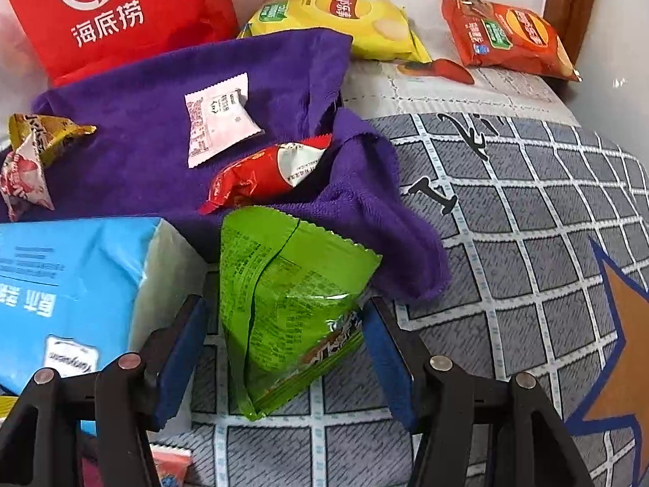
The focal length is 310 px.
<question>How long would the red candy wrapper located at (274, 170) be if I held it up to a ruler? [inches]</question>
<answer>That's around 2.6 inches.</answer>
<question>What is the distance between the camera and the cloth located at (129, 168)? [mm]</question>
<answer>Somewhere near 209 millimeters.</answer>
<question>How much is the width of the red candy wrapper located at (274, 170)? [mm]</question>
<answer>roughly 23 millimeters</answer>
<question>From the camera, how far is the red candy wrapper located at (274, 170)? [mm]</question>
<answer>Maybe 144 millimeters.</answer>
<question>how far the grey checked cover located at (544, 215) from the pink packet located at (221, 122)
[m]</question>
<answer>0.224 meters</answer>
